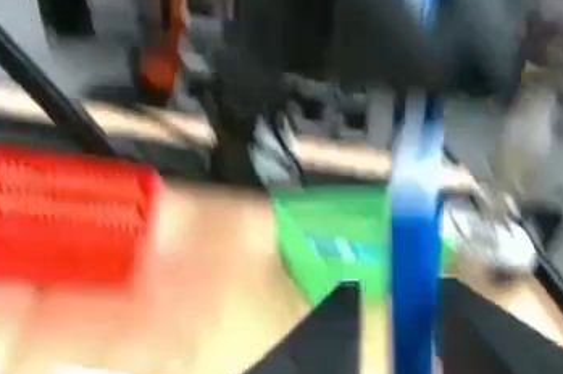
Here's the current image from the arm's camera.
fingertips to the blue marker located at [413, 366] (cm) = 1.4
